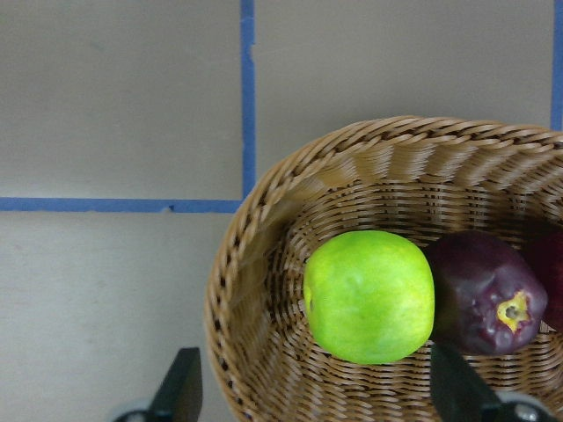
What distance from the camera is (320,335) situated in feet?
0.755

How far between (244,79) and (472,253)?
0.193 meters

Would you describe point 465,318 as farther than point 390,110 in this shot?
No

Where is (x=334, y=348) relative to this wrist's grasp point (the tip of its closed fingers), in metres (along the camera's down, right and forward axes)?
(0.019, 0.017, 0.068)

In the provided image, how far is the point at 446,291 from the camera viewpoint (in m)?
0.243

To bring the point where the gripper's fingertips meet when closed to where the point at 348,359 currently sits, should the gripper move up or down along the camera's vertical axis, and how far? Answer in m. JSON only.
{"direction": "down", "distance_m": 0.025}

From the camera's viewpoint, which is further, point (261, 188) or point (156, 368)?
point (156, 368)

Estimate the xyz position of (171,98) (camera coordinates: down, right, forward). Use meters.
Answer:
(-0.081, -0.081, 0.294)

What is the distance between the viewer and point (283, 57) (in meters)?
0.296

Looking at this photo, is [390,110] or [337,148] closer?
[337,148]

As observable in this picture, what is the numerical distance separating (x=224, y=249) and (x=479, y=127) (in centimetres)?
16.5

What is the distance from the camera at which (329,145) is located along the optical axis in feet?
0.773

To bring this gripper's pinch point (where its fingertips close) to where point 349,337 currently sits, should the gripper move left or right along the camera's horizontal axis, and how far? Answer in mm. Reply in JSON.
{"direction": "right", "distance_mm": 24}

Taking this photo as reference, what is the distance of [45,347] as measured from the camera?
30.8 cm

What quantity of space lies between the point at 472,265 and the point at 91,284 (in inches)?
10.37

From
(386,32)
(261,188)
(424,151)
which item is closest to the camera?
(261,188)

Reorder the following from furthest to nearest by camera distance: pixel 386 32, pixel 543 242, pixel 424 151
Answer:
pixel 386 32 > pixel 543 242 > pixel 424 151

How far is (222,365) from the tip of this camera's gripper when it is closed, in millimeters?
105

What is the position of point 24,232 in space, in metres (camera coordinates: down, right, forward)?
(0.016, -0.190, 0.298)

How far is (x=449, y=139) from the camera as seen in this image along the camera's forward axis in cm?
23.8

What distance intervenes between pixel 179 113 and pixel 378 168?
0.147 m

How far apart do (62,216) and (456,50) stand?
315 mm

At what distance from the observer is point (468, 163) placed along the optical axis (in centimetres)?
27.1

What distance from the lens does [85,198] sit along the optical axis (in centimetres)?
29.8

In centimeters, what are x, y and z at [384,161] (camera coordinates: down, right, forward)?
(-3.2, 6.6, 26.7)

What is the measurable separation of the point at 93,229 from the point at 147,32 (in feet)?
0.480

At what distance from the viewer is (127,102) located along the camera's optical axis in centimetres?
29.3
